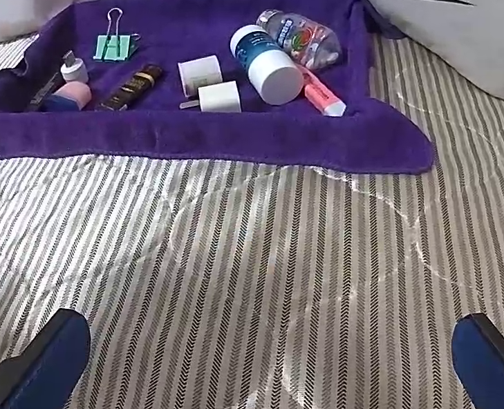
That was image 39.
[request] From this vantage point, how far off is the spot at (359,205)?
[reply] 26.0 centimeters
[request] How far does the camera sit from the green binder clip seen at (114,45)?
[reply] 38.4 centimeters
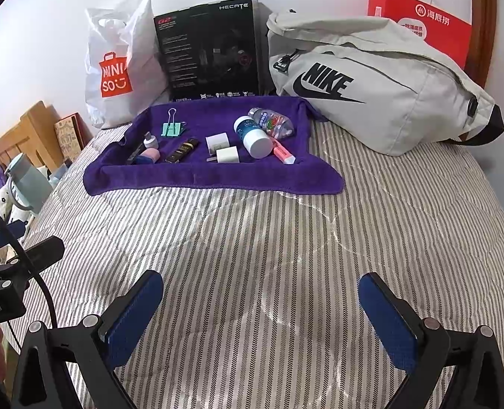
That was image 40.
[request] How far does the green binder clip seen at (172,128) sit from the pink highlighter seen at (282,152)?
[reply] 21.7 centimeters
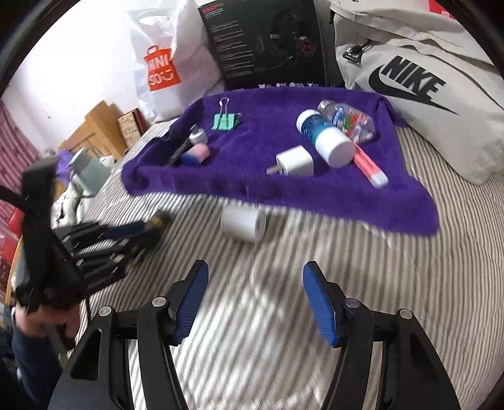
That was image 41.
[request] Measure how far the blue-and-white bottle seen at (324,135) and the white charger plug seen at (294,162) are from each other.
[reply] 4.6 centimeters
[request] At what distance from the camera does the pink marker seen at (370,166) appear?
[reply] 16.4 centimeters
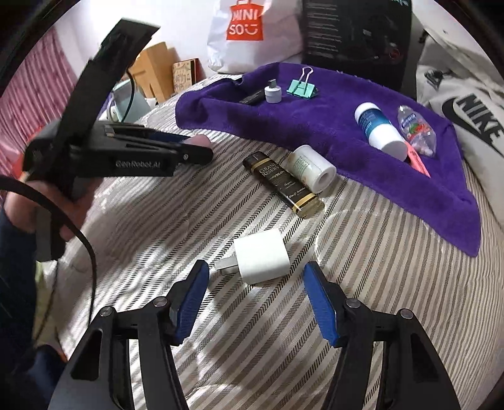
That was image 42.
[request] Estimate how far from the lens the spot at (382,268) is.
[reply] 11.2 centimeters
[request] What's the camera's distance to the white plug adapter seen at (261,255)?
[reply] 10.4 centimeters
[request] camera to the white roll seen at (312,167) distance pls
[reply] 13.8 centimeters
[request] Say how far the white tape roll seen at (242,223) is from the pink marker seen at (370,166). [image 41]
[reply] 13.6 centimeters
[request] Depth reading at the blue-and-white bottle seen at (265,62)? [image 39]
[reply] 30.2 centimeters
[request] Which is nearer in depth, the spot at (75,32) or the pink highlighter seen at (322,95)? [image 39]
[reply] The pink highlighter seen at (322,95)
